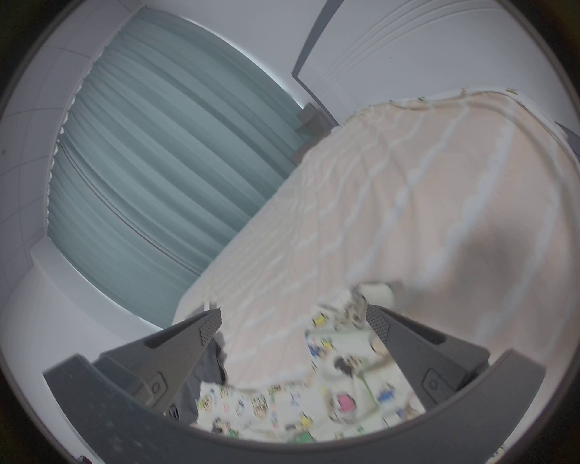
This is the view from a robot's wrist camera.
Looking at this photo, is the surface at (372, 208) farther from the camera than the surface at (190, 293)? -> no
Who is nearer to the camera, the surface at (393, 159) or the surface at (264, 260)? -> Looks like the surface at (393, 159).
From this vantage point, how far off is the surface at (351, 265), in inches? -> Roughly 8.7 inches from the viewpoint.
Can you tell me which is farther away, the surface at (222, 363) or the surface at (246, 160)? -> The surface at (246, 160) is farther.
Now find how far the surface at (264, 260) is from the surface at (190, 293). (in inches) -> It comes to 42.9 inches.
